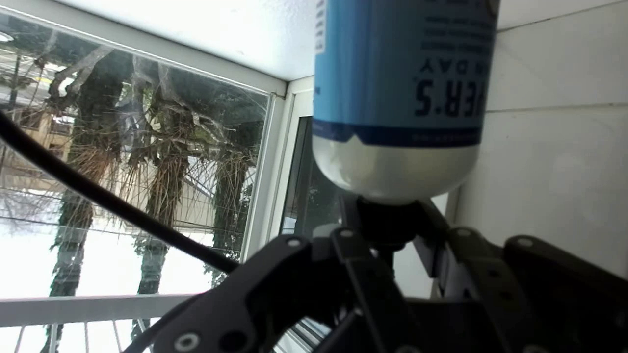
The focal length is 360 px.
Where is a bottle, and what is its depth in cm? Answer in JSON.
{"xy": [404, 49], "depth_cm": 10.7}
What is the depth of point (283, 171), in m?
0.554
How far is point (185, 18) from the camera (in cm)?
37.7
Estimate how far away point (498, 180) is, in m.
0.273
